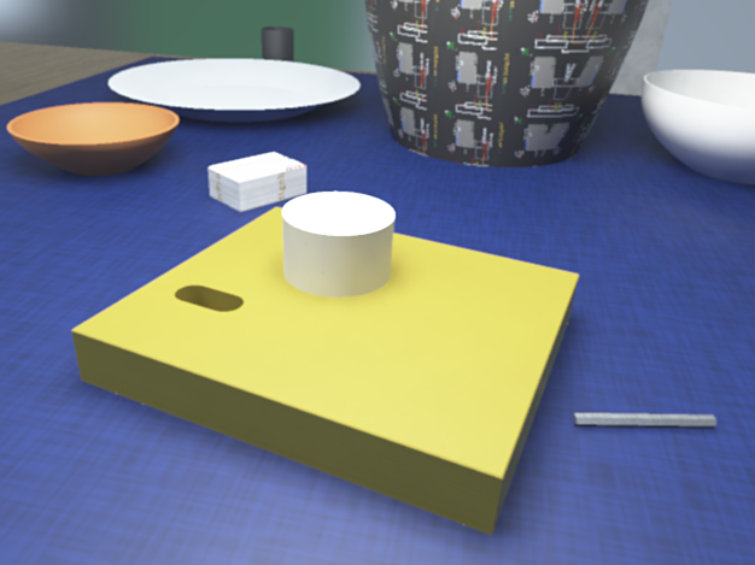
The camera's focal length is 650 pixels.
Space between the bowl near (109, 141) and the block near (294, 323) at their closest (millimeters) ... 135
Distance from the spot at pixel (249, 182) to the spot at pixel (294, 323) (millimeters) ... 177
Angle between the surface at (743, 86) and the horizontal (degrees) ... 82
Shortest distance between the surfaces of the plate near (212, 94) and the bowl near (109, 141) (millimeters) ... 40
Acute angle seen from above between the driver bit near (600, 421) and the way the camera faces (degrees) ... 86
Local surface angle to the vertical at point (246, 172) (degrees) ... 88
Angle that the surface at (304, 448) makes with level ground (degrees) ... 90
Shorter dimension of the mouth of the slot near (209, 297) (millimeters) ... 15
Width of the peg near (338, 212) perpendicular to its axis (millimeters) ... 48
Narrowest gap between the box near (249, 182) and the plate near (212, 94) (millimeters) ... 115
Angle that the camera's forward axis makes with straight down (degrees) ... 62
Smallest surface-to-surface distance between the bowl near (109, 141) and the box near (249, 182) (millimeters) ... 51
